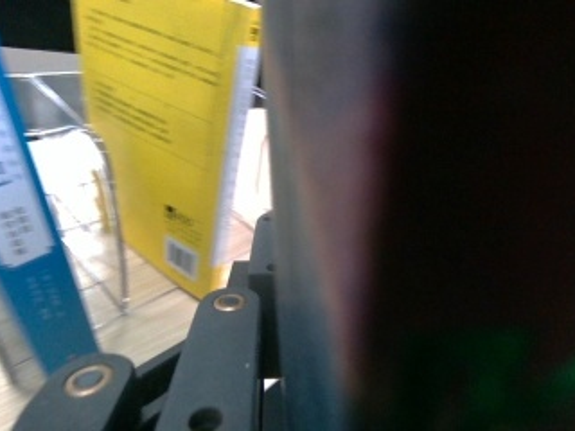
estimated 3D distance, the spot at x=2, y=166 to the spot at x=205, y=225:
15.4 cm
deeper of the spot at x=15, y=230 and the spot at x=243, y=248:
the spot at x=243, y=248
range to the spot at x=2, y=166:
13.9 cm
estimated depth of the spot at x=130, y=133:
29.3 cm
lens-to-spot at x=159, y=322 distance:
30.1 cm
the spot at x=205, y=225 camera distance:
28.4 cm
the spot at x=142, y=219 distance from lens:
32.6 cm
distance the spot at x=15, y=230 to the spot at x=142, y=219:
17.3 cm
